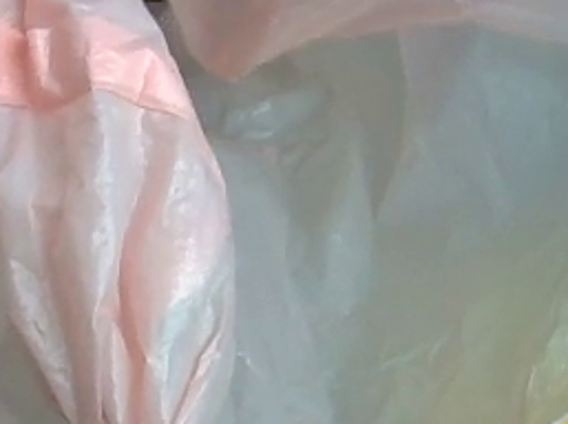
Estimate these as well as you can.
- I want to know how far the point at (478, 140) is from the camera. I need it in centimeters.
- ~26.3 cm
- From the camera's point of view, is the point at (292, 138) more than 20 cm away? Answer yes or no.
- Yes
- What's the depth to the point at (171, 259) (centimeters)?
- ~11.1 cm
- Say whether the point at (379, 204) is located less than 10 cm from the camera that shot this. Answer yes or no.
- No
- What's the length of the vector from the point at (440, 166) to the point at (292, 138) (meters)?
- ~0.053 m
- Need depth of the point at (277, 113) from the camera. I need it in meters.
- ~0.299 m
